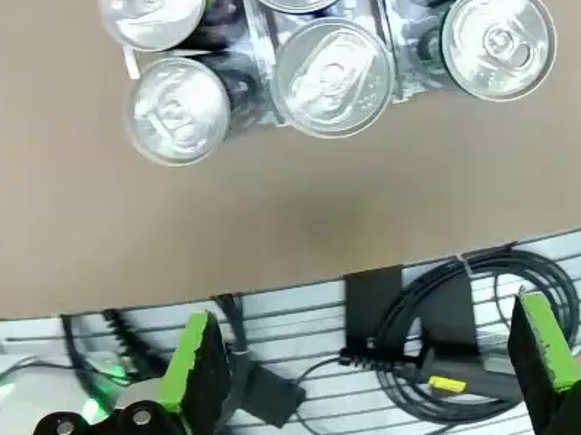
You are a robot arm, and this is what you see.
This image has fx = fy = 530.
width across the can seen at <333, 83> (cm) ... 5.0
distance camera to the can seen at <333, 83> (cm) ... 22.0
